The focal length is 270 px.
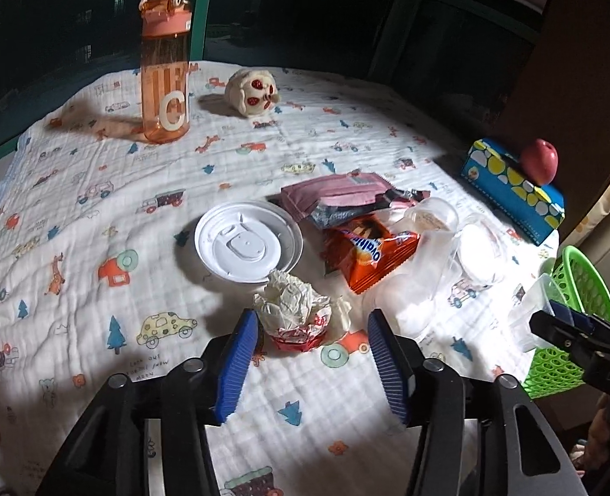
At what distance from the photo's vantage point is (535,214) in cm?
34.1

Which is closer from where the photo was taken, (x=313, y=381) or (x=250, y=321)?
(x=250, y=321)

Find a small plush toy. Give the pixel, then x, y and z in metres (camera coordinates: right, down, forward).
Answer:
(252,91), at (-0.086, -0.251, 0.372)

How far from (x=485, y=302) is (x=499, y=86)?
0.631m

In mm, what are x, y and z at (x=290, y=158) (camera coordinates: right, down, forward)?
(-21, -123, 354)

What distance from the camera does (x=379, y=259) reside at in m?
0.207

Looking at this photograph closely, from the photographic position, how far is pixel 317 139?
408mm

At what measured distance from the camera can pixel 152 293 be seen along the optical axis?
7.68 inches

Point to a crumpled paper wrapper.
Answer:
(295, 310)

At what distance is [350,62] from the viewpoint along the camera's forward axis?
68.4 centimetres

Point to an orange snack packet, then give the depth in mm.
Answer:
[367, 252], 202 mm

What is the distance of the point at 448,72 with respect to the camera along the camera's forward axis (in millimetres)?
595

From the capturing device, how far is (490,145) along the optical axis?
399 millimetres

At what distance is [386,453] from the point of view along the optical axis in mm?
147

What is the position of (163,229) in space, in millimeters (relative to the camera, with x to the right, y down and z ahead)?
(-140, -18, 237)

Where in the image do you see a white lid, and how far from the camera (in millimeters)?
[248, 241], 243 millimeters

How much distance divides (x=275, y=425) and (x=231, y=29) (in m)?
0.694

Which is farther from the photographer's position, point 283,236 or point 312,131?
point 312,131

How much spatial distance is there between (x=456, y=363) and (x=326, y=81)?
2.278 ft

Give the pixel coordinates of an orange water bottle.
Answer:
[165, 65]

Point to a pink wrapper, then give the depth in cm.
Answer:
(332, 195), 25.7 cm

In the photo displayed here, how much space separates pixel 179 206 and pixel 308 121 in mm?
297

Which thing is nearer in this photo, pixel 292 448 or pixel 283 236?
pixel 292 448
